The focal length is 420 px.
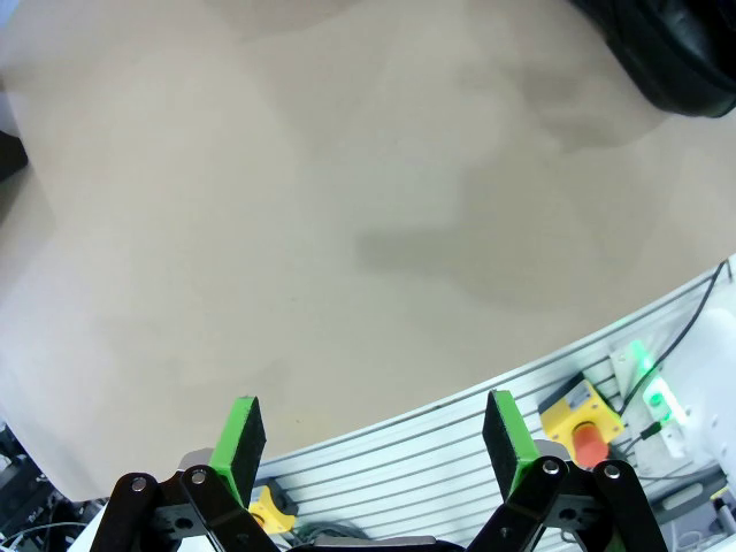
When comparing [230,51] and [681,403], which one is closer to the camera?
[230,51]

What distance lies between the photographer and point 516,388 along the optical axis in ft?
1.531

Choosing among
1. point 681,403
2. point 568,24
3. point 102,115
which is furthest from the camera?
point 681,403

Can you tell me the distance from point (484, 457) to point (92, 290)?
1.685 ft

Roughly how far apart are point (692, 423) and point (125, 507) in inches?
18.97

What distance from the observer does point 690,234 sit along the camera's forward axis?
0.826ft

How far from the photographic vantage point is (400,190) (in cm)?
28.4

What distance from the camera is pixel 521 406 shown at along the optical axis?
1.553 ft

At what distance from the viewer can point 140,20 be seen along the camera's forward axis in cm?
26.5

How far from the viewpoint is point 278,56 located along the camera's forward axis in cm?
26.4

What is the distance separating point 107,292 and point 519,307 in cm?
37.9

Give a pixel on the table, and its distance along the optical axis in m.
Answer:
(286, 206), 0.301 m

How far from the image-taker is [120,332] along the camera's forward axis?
375mm

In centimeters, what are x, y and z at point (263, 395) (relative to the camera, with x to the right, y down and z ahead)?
(-9.5, 10.1, 36.4)

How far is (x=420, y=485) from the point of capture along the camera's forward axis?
0.546 m

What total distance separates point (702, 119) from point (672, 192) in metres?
0.066

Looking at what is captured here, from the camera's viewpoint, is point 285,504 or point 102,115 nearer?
point 102,115

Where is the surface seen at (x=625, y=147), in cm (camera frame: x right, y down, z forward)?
(18.1, -9.6, 24.4)
